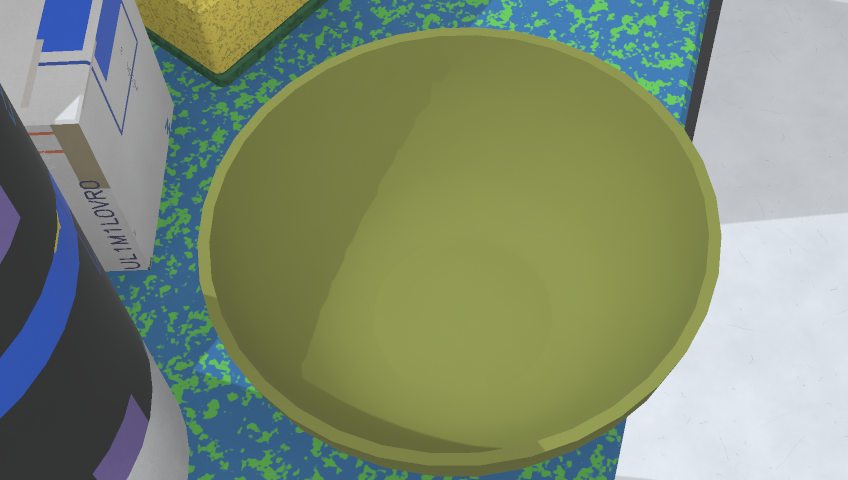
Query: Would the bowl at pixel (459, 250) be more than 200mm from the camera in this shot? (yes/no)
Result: Yes.
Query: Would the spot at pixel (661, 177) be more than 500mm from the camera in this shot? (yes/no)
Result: No.
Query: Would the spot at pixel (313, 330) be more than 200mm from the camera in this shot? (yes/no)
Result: Yes.
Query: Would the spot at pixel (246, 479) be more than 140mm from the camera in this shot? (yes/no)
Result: Yes.
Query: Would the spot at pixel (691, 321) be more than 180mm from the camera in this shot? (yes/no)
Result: Yes.
